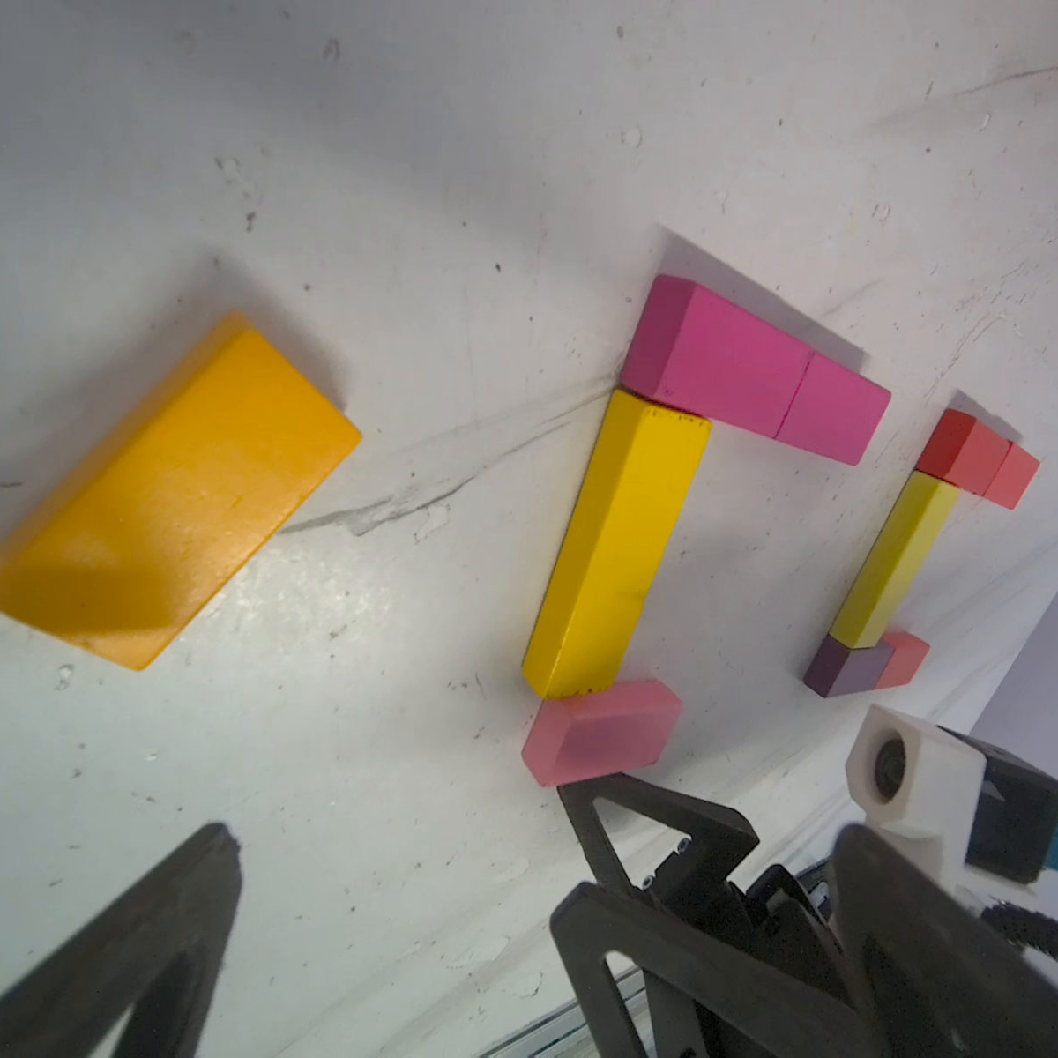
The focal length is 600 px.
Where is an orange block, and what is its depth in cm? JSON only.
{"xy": [171, 495], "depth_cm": 10.2}
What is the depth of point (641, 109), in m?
0.133
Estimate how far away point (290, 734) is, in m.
0.153
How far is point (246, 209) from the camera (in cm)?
10.2
